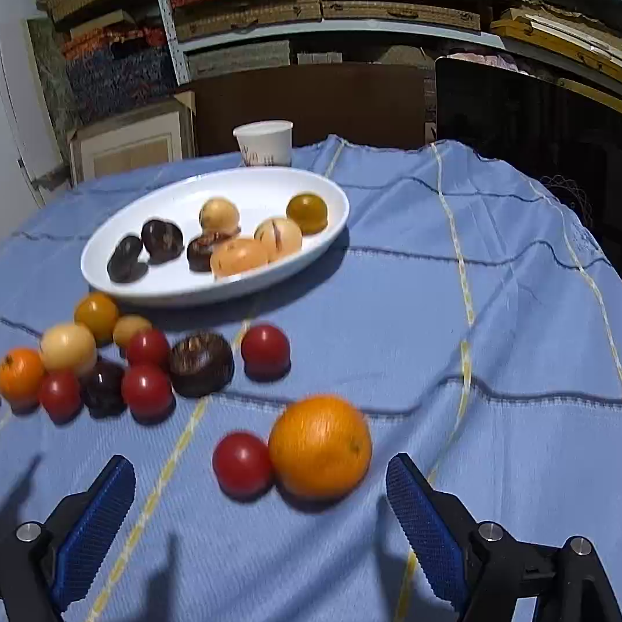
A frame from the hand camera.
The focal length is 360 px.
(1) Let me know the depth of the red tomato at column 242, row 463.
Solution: 15.4 centimetres.
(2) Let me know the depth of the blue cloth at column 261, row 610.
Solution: 12.4 centimetres.
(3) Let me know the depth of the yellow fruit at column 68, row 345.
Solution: 21.3 centimetres.
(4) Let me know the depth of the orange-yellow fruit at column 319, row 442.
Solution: 13.8 centimetres.
